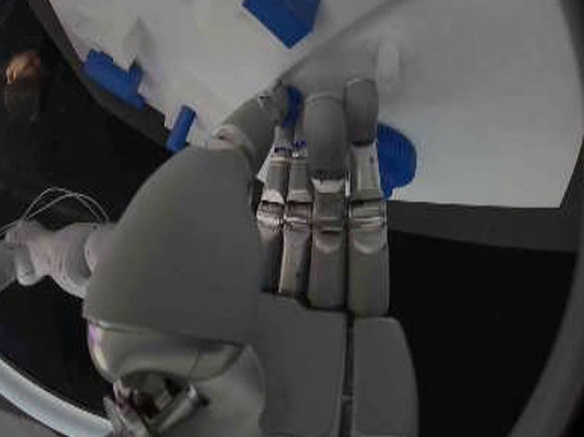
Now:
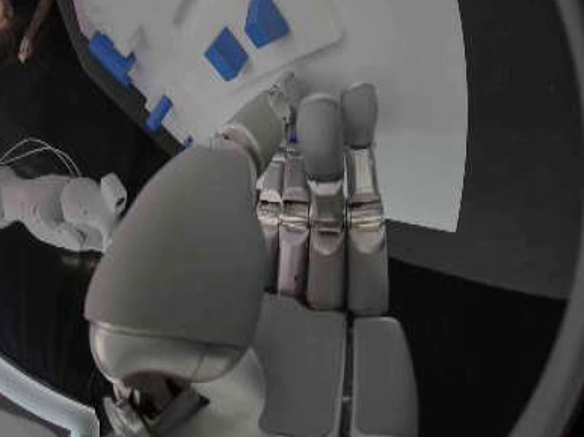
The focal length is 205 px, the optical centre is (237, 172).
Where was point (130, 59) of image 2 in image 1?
[134, 70]
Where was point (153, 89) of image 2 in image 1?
[169, 101]
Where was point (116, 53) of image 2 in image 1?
[117, 67]
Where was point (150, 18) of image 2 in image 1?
[147, 3]
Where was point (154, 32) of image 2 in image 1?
[157, 21]
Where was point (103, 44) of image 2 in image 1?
[100, 62]
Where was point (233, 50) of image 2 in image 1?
out of view
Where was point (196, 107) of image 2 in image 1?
[228, 110]
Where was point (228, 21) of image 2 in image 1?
out of view
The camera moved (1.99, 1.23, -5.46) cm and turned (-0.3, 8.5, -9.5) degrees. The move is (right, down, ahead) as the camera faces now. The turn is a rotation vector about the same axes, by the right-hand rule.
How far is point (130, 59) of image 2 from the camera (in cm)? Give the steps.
In image 1: (134, 70)
Lens distortion: too large to triangulate
Depth ≈ 22.7 cm
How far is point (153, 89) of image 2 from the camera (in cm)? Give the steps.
In image 1: (169, 101)
Lens distortion: too large to triangulate
Depth ≈ 27.9 cm
